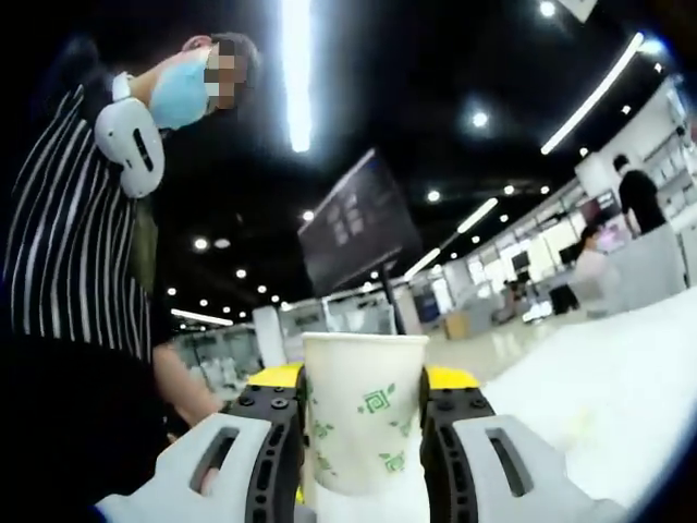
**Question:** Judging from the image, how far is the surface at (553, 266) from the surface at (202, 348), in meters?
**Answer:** around 9.28 m

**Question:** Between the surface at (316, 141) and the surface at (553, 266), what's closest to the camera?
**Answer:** the surface at (316, 141)

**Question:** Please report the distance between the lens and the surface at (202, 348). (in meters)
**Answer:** around 5.15 m

